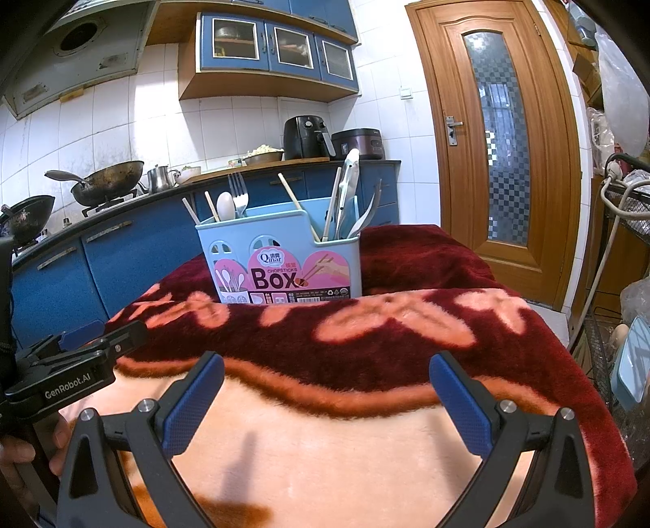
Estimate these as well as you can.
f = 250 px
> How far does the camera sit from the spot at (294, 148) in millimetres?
The depth is 1166 mm.
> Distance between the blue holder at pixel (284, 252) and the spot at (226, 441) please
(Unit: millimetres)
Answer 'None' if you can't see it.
It comes to 187 mm.
